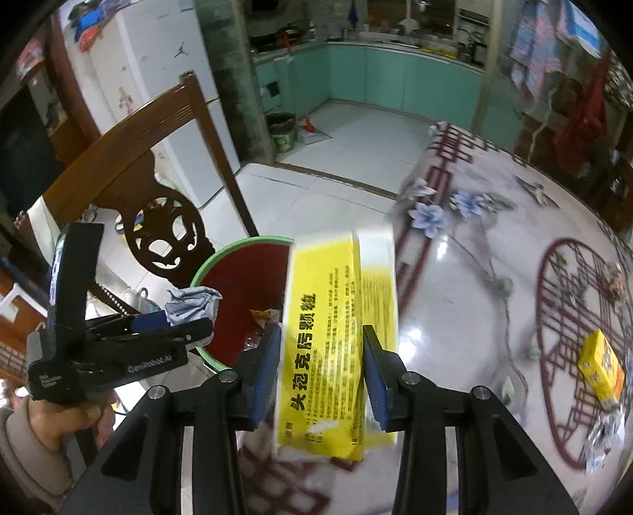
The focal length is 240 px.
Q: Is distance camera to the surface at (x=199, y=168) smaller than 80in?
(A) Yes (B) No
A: (A)
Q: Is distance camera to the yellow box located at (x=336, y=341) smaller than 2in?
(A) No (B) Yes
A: (A)
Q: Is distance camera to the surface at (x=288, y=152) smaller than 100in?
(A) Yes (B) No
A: (A)
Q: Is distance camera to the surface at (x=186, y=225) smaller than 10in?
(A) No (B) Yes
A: (A)
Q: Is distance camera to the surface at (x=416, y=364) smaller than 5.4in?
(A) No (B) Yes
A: (A)
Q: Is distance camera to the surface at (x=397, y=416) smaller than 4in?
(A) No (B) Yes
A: (B)
